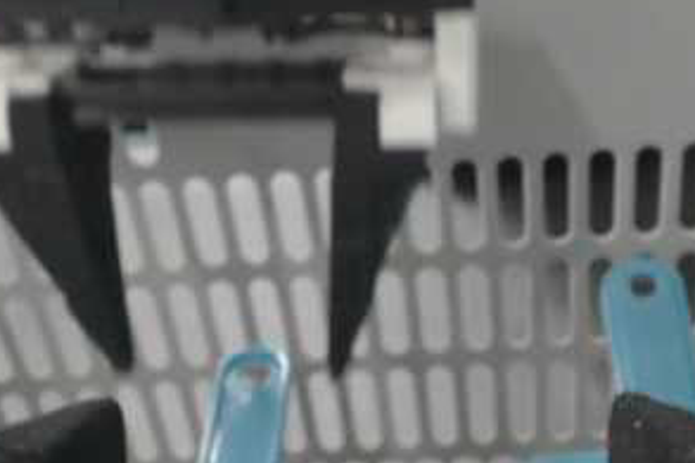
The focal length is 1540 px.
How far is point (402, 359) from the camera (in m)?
0.527
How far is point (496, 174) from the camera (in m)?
0.497
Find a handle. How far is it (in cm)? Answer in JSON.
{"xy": [243, 426], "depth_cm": 48.4}
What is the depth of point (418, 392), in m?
0.529
